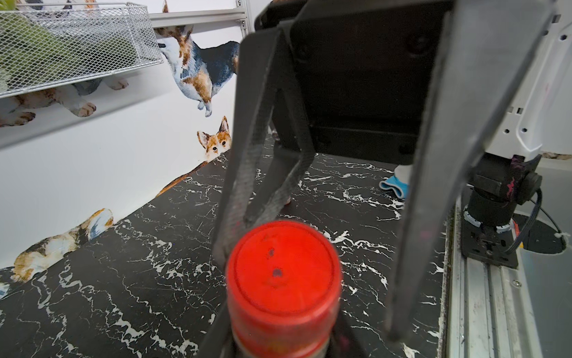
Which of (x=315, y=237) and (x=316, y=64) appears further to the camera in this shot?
(x=316, y=64)

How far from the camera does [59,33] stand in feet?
1.26

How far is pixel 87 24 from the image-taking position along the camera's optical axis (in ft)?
1.40

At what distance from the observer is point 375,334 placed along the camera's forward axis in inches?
12.85

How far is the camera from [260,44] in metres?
0.09

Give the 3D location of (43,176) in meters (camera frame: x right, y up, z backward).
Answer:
(-0.528, 0.006, -0.492)

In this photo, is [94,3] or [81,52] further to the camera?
[94,3]

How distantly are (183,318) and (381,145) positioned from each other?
15.81 inches

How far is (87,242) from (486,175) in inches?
32.50

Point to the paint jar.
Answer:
(281, 356)

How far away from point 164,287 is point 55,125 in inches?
16.45

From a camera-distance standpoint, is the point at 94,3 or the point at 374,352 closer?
the point at 374,352

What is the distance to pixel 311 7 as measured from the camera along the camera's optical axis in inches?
3.43

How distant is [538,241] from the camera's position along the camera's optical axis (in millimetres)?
411

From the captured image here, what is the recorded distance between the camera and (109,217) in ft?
2.01

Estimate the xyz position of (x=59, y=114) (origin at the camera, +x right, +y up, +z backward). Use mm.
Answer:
(-503, 134, -496)

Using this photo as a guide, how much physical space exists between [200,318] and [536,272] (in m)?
0.53

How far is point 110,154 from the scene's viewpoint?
587mm
